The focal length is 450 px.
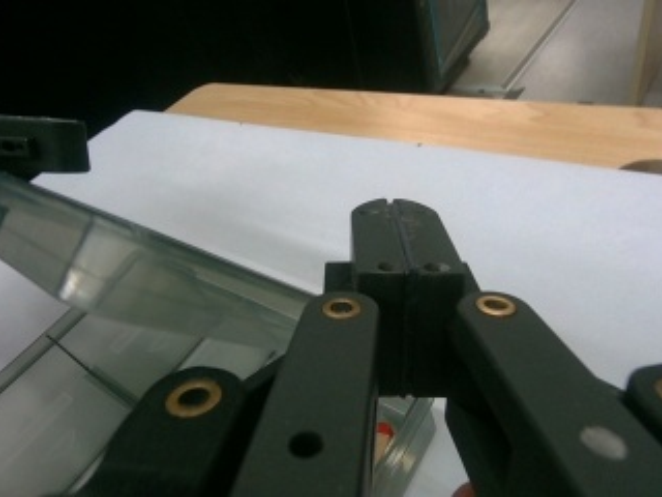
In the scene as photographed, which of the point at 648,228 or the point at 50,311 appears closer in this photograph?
the point at 648,228

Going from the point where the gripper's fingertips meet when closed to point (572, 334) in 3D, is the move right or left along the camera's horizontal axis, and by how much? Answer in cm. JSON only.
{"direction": "right", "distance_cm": 9.3}

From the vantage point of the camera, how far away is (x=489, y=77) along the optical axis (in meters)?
1.714

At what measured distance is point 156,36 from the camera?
928 millimetres

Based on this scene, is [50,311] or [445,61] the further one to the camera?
[445,61]

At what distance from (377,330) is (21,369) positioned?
239mm

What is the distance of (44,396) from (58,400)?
5.2cm

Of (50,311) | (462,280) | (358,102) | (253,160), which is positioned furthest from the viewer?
(358,102)

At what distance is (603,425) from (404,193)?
25.9 cm

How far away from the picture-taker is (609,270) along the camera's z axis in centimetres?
21.2

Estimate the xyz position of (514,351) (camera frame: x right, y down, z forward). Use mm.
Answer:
(26, 14, 61)

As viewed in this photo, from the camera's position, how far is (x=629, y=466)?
0.042 m

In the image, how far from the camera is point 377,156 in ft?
1.117

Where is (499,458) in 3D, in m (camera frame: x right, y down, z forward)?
(0.025, 0.031, 0.064)

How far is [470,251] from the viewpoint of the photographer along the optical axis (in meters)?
0.248

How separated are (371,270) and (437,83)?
1619 mm

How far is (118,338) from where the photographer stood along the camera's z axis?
0.755 feet

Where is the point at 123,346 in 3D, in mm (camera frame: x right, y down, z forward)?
(-101, 48, 226)

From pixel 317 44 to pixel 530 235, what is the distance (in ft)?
3.925

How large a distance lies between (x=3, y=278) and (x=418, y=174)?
34.2 cm

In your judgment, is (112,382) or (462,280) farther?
(112,382)

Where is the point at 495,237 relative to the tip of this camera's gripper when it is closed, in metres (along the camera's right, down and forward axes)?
(0.077, -0.013, 0.138)

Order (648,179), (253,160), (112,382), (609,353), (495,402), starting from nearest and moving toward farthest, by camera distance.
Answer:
(495,402) → (609,353) → (112,382) → (648,179) → (253,160)

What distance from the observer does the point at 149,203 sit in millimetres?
394

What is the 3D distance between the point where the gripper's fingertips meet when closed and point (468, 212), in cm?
17.4

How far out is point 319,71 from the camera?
4.369 feet

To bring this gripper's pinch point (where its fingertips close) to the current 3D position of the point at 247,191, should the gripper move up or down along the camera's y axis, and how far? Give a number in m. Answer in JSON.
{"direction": "up", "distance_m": 0.051}
